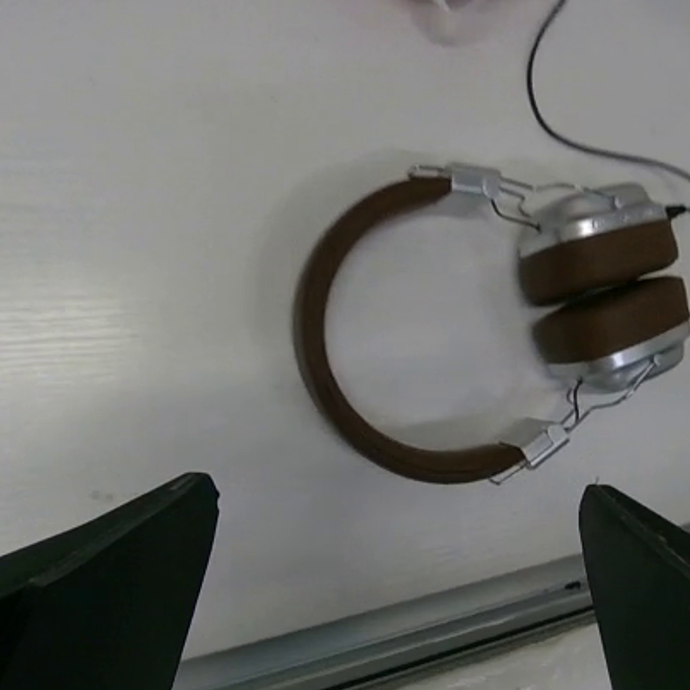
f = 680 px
Question: After rotating the image a quarter turn to the right, would the brown headband near (415, 463) sit below or above the headphones near (617, 329)?
A. below B. above
Answer: B. above

Question: Along the image's horizontal, which way should someone push the brown headband near (415, 463) to move it toward the headphones near (617, 329), left or right?
A. right B. left
Answer: A. right

Question: Reading the image from its top edge downward, does the headphones near (617, 329) come after the brown headband near (415, 463)?
A. yes B. no
Answer: B. no

